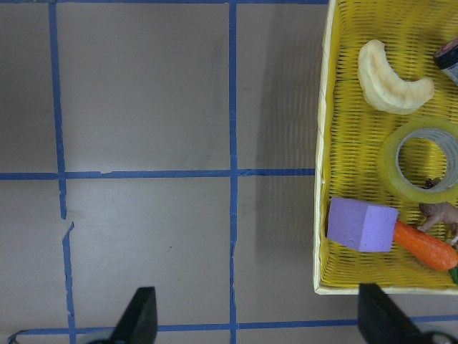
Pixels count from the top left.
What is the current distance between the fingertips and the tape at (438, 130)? 38.2 cm
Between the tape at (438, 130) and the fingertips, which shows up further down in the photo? the fingertips
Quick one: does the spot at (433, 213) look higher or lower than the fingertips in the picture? higher
